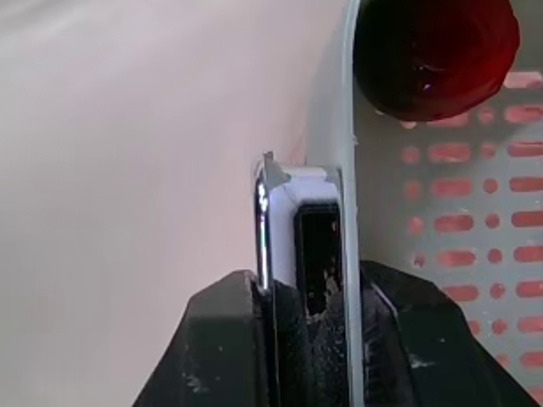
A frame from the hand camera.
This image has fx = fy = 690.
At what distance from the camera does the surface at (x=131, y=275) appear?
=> From the viewpoint of this photo, the surface at (x=131, y=275) is 22.4 centimetres away.
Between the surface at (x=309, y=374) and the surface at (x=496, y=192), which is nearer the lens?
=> Between the surface at (x=496, y=192) and the surface at (x=309, y=374), the one that comes first in depth is the surface at (x=309, y=374).
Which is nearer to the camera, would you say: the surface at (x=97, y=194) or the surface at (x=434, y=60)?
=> Depth-wise, of the surface at (x=97, y=194) and the surface at (x=434, y=60), the nearer is the surface at (x=434, y=60).
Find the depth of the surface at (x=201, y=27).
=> The camera sees the surface at (x=201, y=27) at a depth of 23.2 centimetres.
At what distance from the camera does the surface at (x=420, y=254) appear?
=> The surface at (x=420, y=254) sits 15.0 centimetres from the camera.
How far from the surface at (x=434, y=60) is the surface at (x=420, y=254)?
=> Straight-line distance, the surface at (x=420, y=254) to the surface at (x=434, y=60): 4.3 centimetres.
